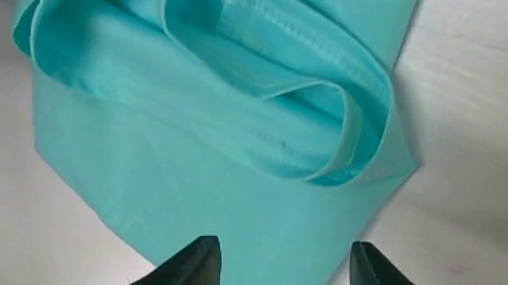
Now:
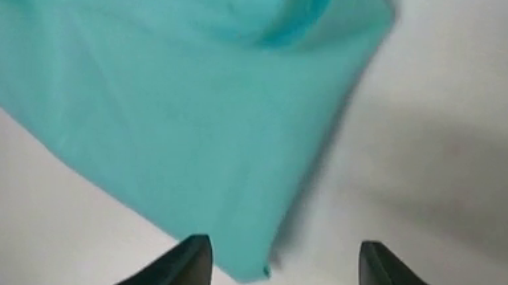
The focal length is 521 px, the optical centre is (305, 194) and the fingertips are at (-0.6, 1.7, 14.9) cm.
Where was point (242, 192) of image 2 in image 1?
[277, 283]
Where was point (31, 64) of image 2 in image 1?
[94, 148]
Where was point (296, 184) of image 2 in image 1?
[324, 282]
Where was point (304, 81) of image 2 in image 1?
[341, 209]
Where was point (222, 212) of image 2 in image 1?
out of view
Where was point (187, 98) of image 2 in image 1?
[237, 203]
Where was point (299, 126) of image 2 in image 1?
[331, 238]
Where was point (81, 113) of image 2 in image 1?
[137, 196]
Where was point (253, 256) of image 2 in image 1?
out of view
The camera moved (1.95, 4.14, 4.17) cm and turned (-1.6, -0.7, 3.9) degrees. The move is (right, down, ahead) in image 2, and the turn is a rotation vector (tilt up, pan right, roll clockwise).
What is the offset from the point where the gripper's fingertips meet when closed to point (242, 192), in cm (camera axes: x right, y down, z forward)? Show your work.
Match in image 1: (277, 283)
Lens distortion: small
Without the rotation = (277, 283) rotated by (1.6, 0.7, -3.9) degrees = (289, 270)
Disparity in y = 270 - 192 = 78 px
Pixels from centre = 270 - 194 = 76 px
Depth = (focal length * move down - pixels from centre * move ahead) / disparity = (521 * 4.14 - 76 * 4.17) / 78 = (2156.94 - 316.92) / 78 = 1840.02 / 78 = 23.6 cm
Right of the camera = (x - centre x) * depth / focal length = (242 - 305) * 23.6 / 521 = -2.9 cm
Down from the camera = (y - centre y) * depth / focal length = (192 - 194) * 23.6 / 521 = -0.1 cm
Offset = (right, down, depth) - fingertips = (-2.9, -0.1, 23.6) - (-0.6, 1.7, 14.9) = (-2.3, -1.8, 8.7) cm
Would closing now pinch that exact spot? no
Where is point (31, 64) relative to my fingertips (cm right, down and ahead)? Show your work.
Match in image 1: (94, 148)
Lens distortion: small
Without the rotation = (94, 148) rotated by (1.6, 0.7, -3.9) degrees = (98, 148)
Disparity in y = 148 - 64 = 84 px
Pixels from centre = 148 - 194 = -46 px
Depth = (focal length * move down - pixels from centre * move ahead) / disparity = (521 * 4.14 - (-46) * 4.17) / 84 = (2156.94 - (-191.82)) / 84 = 2348.76 / 84 = 28.0 cm
Right of the camera ≈ -14.9 cm
Down from the camera ≈ -7.1 cm
Offset = (right, down, depth) - fingertips = (-14.9, -7.1, 28.0) - (-0.6, 1.7, 14.9) = (-14.3, -8.8, 13.1) cm
Would closing now pinch that exact spot? no
